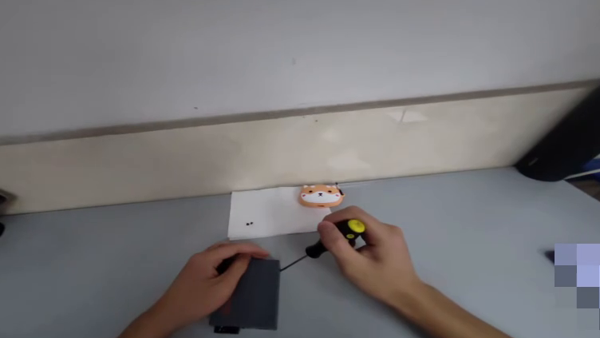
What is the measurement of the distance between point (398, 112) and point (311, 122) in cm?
12.4

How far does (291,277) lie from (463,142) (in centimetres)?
38.3

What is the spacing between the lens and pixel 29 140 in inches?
12.30

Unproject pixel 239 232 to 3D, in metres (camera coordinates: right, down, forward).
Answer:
(-0.094, 0.130, 0.369)

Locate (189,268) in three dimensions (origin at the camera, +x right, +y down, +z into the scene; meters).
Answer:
(-0.128, 0.152, 0.265)

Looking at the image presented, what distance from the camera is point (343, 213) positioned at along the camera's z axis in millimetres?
238

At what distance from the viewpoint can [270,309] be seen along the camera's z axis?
0.887ft

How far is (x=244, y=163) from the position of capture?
0.401m

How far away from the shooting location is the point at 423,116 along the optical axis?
0.388 m

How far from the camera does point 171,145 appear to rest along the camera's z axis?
378mm

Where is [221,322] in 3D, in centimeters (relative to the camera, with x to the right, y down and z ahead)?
(-8.6, 22.2, 24.6)

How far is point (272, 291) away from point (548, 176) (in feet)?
1.699

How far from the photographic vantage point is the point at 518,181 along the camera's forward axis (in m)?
0.464

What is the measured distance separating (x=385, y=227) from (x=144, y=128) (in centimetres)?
33.3

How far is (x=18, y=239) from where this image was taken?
36.1cm

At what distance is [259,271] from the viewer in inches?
11.53

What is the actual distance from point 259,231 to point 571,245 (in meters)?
0.410

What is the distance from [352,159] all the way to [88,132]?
1.283 ft
